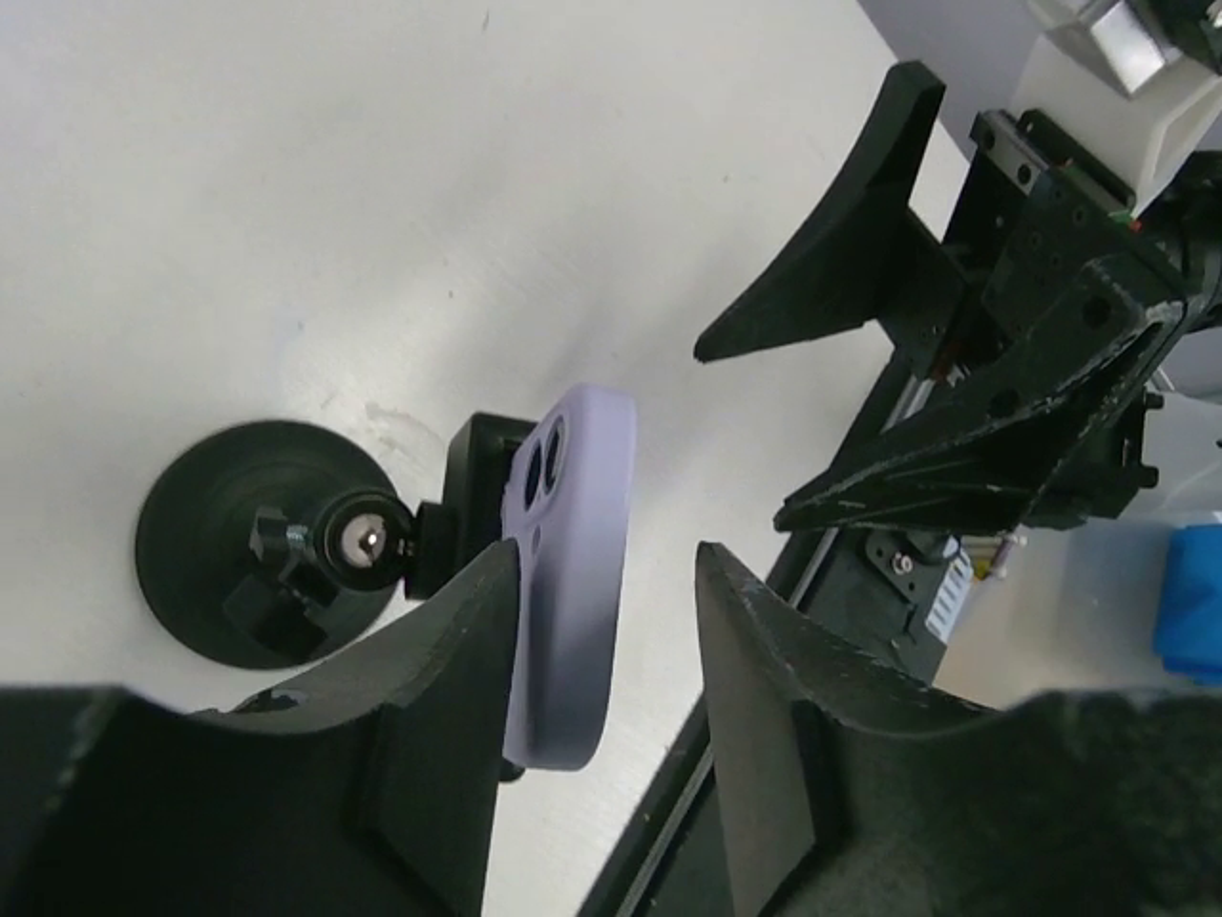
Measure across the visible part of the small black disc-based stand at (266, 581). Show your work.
Real size ~ 10.9 cm
Edge pixels: (266, 423), (266, 667)
Size in pixels = 667 - 423 = 244 px
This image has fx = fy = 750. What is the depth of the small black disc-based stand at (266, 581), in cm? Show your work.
Depth = focal length * real size / size in pixels = 750 * 10.9 / 244 = 33.5 cm
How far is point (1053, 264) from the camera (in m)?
0.22
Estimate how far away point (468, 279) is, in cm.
40.0
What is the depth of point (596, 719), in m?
0.14
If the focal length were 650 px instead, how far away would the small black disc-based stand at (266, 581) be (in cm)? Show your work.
Depth = focal length * real size / size in pixels = 650 * 10.9 / 244 = 29.0 cm
